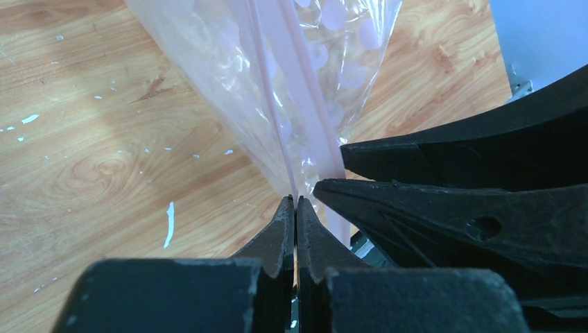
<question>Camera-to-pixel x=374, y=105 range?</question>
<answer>Maybe 330 millimetres.</answer>
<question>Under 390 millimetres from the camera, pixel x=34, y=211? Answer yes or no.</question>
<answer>Yes.</answer>
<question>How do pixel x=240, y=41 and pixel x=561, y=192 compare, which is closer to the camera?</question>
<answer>Closer: pixel x=561, y=192</answer>
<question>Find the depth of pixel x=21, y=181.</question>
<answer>Its depth is about 178 millimetres.</answer>
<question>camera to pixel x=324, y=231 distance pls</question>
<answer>Depth: 100 millimetres.</answer>
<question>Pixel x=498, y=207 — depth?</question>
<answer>Estimated at 85 millimetres.</answer>
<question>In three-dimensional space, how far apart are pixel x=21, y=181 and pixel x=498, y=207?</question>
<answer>243 millimetres or so.</answer>
